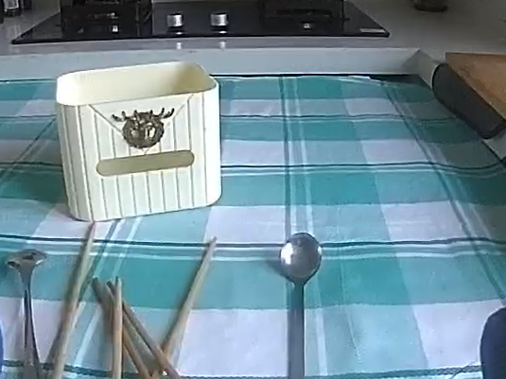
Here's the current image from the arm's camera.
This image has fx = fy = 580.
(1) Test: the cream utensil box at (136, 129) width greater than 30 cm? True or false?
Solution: false
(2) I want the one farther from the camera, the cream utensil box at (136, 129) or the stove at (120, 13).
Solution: stove
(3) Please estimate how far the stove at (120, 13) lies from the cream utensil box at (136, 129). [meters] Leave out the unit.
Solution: 0.766
